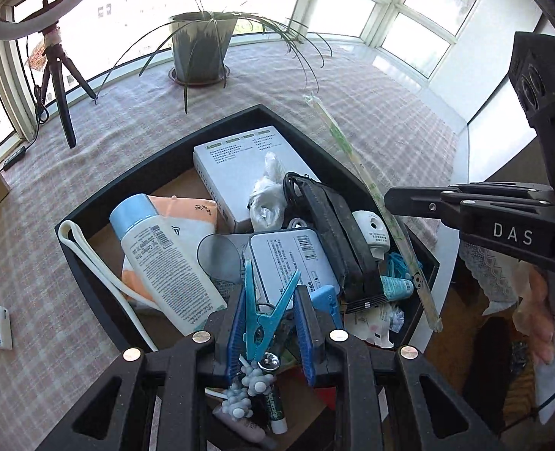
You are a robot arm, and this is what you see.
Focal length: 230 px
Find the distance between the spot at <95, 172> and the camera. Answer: 9.4 inches
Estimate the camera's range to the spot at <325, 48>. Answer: 26.0 inches
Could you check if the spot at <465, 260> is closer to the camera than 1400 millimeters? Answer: yep
